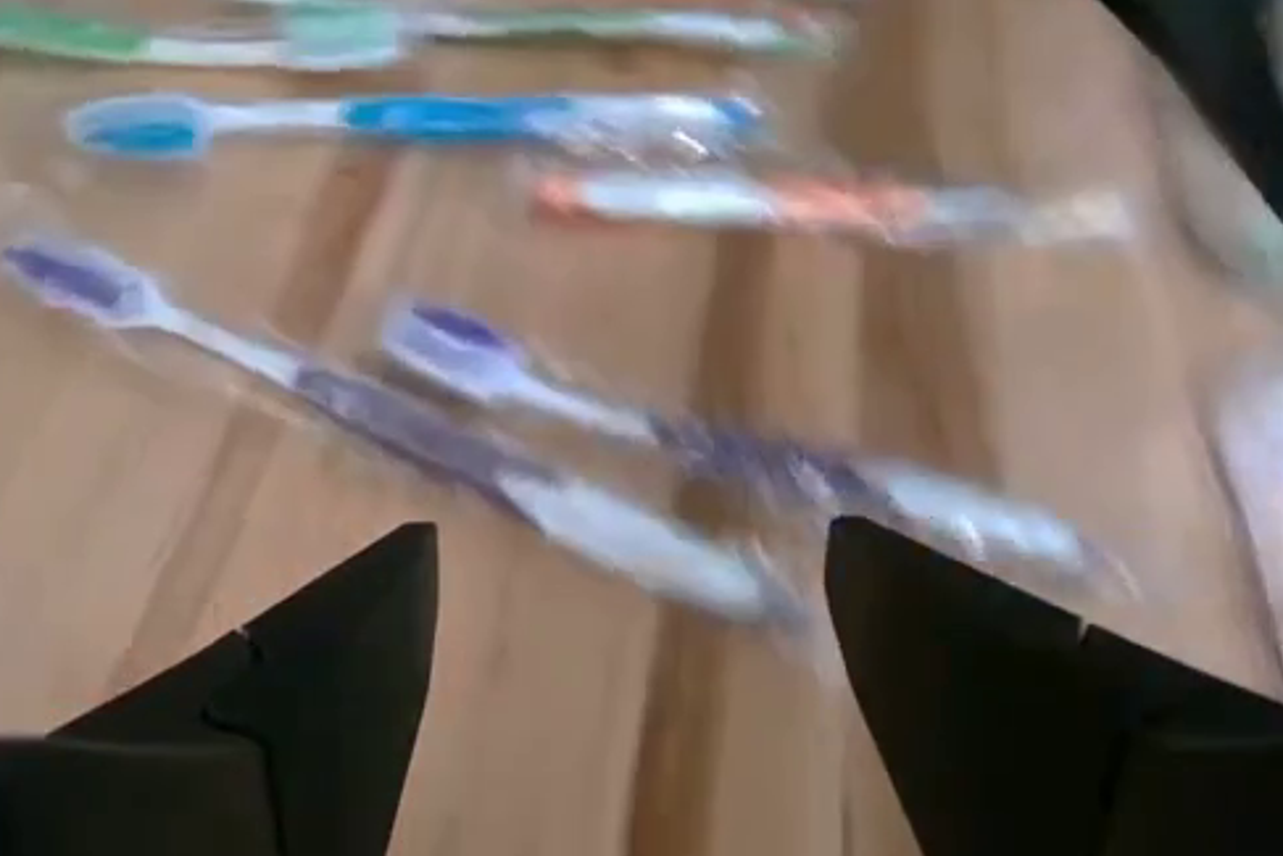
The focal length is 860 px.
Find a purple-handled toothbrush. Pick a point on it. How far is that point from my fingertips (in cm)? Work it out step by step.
Where the fingertips would meet: pixel (651, 546), depth ≈ 10.9 cm
Purple-handled toothbrush: pixel (441, 341), depth ≈ 19.6 cm
Forward = object depth − fingertip depth = 19.6 − 10.9 = 8.7 cm
Right of the fingertips ≈ -4.0 cm
Down from the fingertips ≈ -3.2 cm
Total distance = √(forward² + right² + down²) = √(8.7² + (-4.0)² + (-3.2)²) = 10.1 cm
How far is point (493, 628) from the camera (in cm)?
17.0
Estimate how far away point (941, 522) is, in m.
0.204
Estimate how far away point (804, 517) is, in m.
0.199
